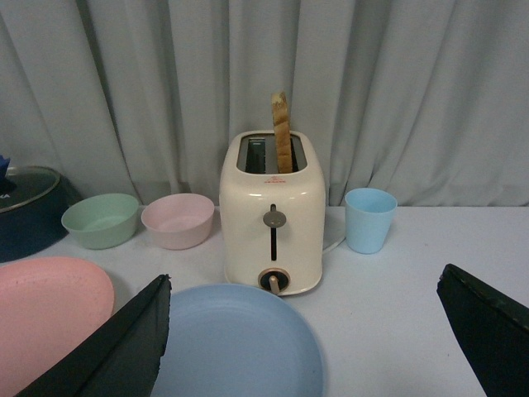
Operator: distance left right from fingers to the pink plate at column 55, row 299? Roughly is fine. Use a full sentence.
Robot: The horizontal offset in the image from the tool tip to the pink plate at column 55, row 299 is 11in left.
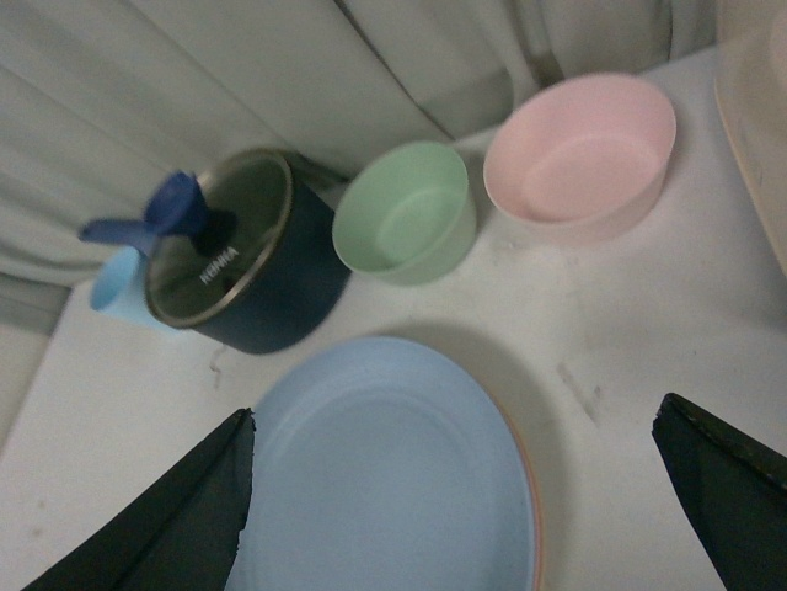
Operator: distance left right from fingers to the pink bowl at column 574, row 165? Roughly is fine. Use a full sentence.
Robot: The horizontal offset in the image from the tool tip to the pink bowl at column 574, row 165 is 5in right.
